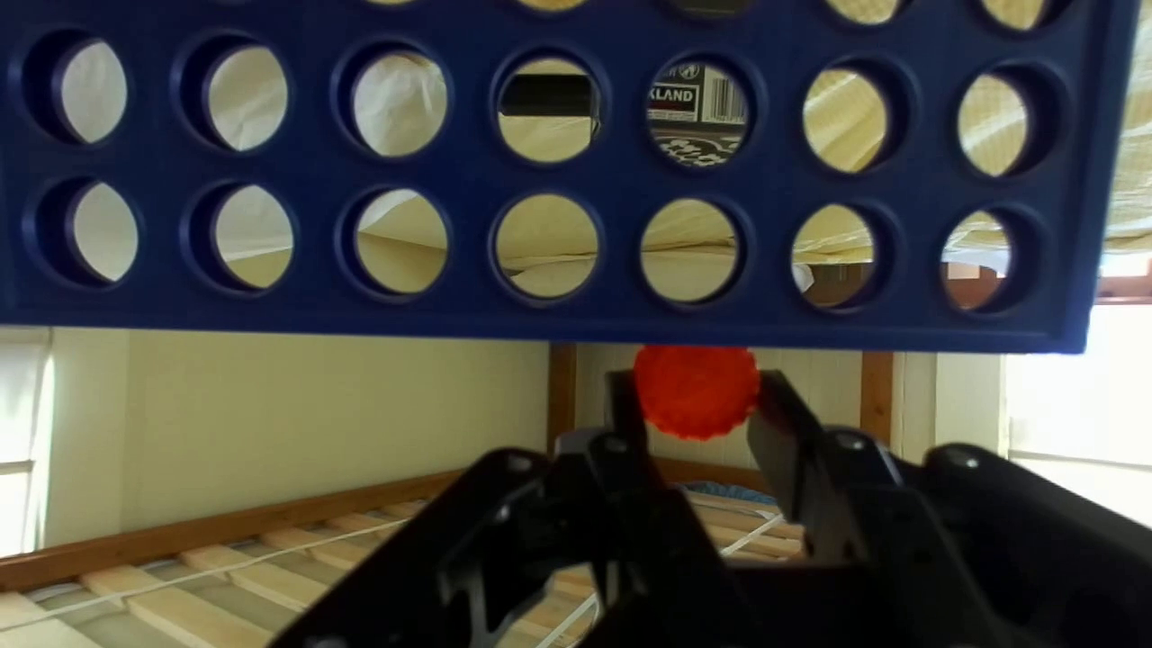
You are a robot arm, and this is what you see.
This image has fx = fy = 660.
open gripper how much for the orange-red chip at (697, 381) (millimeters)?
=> 29
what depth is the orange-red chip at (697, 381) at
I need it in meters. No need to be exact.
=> 0.16
